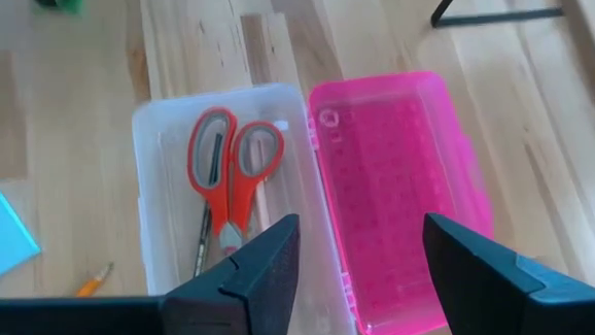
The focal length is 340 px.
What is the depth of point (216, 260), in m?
0.271
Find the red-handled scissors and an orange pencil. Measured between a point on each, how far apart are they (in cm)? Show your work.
Red-handled scissors: at (228, 194), depth ≈ 26.2 cm
Orange pencil: at (88, 289), depth ≈ 24.6 cm
Gap across the image ≈ 12.2 cm
Depth gap = 26.2 - 24.6 = 1.6 cm
Straight-line distance = √(gap across the image² + depth gap²) = √(12.2² + 1.6²) = 12.3 cm
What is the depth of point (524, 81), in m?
0.378
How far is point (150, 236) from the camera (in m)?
0.241
